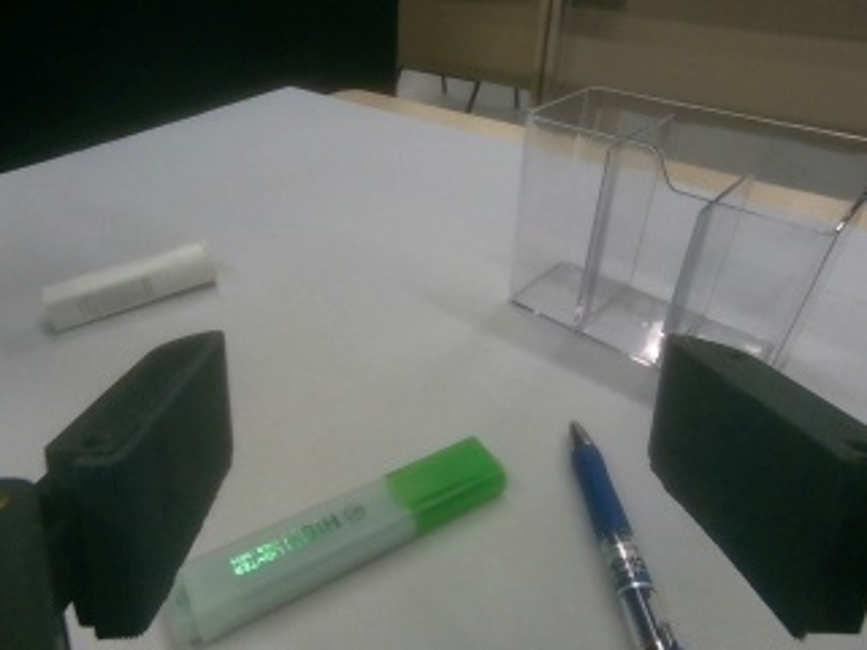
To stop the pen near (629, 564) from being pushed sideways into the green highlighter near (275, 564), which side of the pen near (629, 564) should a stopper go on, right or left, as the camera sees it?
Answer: left
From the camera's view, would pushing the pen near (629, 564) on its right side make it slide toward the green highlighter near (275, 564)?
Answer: yes
